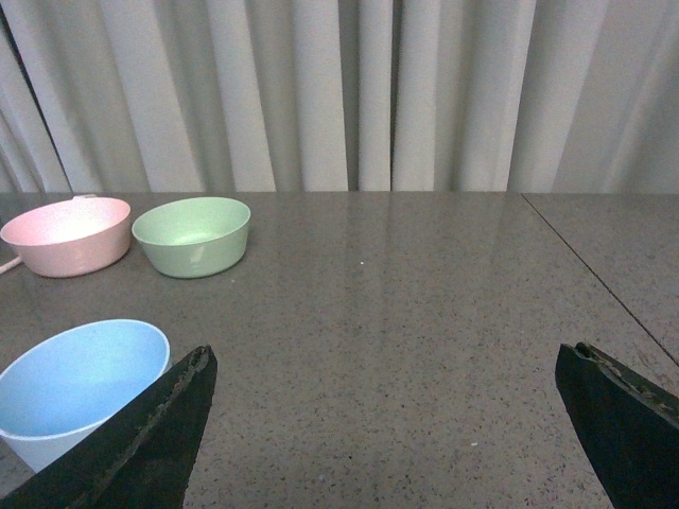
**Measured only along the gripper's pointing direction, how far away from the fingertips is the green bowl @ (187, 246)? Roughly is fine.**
27 cm

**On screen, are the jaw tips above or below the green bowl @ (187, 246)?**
below

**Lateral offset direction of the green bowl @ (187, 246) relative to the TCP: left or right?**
left

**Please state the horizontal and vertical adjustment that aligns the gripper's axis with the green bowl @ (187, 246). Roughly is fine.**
15 cm to the left / 12 cm down

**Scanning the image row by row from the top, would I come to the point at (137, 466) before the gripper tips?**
no

